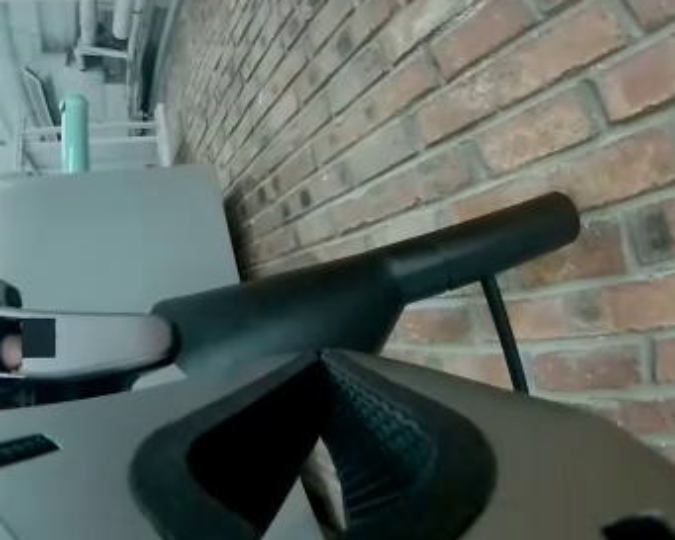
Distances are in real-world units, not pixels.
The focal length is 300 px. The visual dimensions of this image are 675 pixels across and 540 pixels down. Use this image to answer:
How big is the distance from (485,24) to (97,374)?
1.311 ft

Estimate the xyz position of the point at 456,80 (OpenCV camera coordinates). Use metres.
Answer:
(0.127, -0.192, 0.258)

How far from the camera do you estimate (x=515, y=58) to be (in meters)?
0.21

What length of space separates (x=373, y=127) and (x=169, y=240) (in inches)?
18.38

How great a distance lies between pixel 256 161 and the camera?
0.62 meters

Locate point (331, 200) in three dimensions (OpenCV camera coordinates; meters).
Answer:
(-0.009, -0.108, 0.460)

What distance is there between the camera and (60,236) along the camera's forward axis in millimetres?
437

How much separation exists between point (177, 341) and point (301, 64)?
47.3 centimetres

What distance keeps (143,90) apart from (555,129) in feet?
7.04

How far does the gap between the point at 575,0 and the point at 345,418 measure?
0.34 metres

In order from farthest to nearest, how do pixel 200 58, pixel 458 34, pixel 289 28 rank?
pixel 200 58, pixel 289 28, pixel 458 34

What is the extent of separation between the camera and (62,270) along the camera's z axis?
43.8 centimetres

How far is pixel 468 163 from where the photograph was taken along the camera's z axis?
0.926 feet

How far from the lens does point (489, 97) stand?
0.789ft

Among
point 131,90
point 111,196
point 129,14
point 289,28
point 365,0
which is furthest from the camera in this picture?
point 131,90

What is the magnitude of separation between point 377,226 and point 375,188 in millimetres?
52

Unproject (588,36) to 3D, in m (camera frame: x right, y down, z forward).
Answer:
(0.214, -0.178, 0.156)

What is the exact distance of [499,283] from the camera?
296 millimetres

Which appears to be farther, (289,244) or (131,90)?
(131,90)

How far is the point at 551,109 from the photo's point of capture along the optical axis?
205 mm

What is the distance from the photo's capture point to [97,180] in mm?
483

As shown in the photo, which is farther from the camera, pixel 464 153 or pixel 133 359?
pixel 464 153

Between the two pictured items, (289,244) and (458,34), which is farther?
(289,244)
